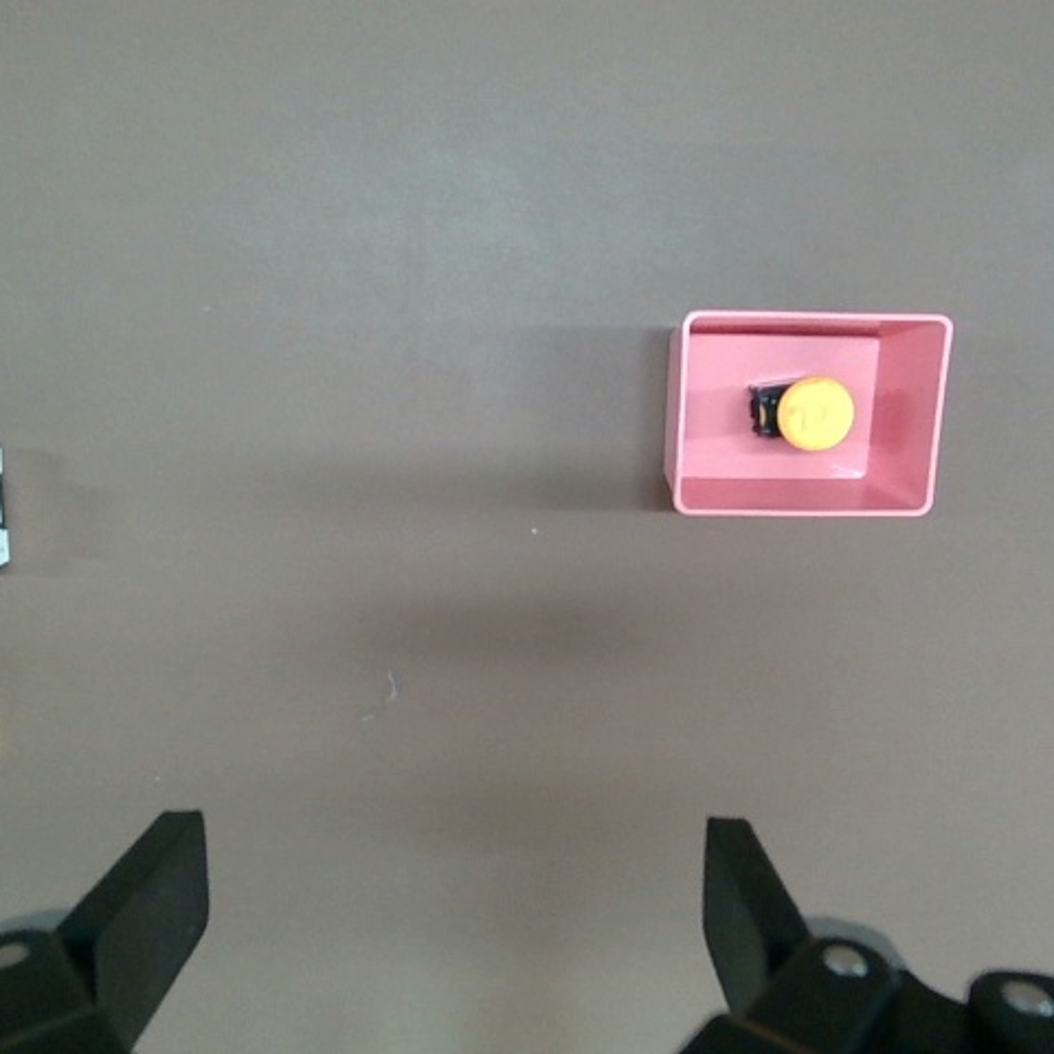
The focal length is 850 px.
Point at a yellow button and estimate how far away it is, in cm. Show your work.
Pixel: (813, 411)
Edge pixels: (778, 415), (853, 415)
Size in the image = 853 - 778 = 75 px
Real size ≈ 3.9 cm
Distance = focal length * real size / size in the image = 850 * 3.9 / 75 = 44.2 cm
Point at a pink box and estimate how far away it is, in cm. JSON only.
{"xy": [725, 471], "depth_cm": 53.0}
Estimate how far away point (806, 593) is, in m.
0.552
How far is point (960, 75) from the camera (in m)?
0.484
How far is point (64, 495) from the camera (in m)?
0.525
